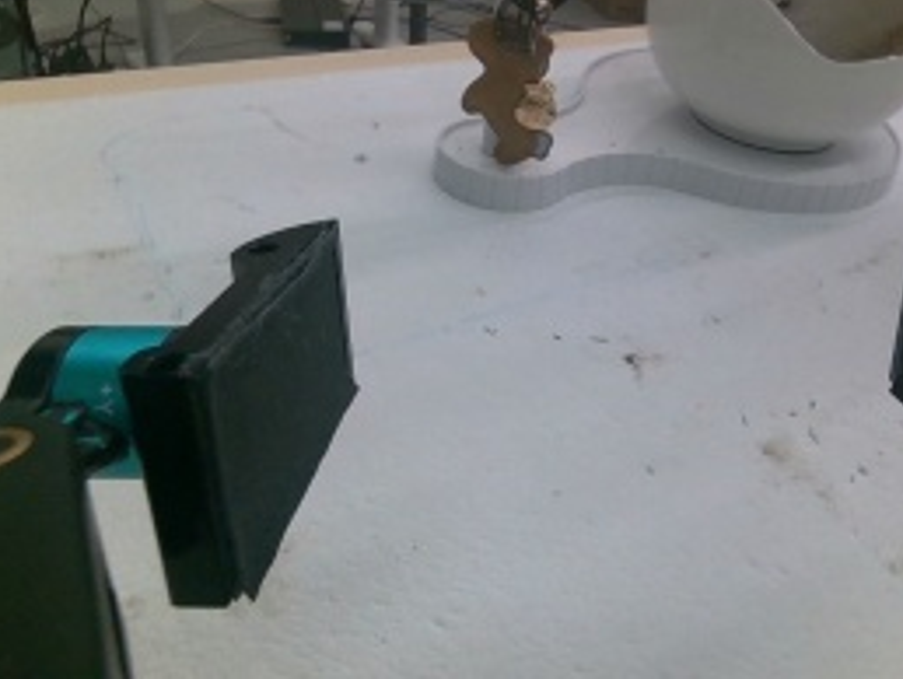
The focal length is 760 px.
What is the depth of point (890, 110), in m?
0.338
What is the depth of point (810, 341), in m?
0.266
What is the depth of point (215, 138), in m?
0.325
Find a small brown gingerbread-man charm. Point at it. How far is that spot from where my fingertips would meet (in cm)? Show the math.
Where the fingertips would meet: at (621, 309), depth ≈ 11.4 cm
Small brown gingerbread-man charm: at (512, 96), depth ≈ 30.1 cm
Forward = object depth - fingertip depth = 30.1 - 11.4 = 18.7 cm
Right of the fingertips ≈ -2.7 cm
Down from the fingertips ≈ -7.2 cm
Distance = sqrt(forward^2 + right^2 + down^2) = sqrt(18.7^2 + (-2.7)^2 + (-7.2)^2) = 20.2 cm
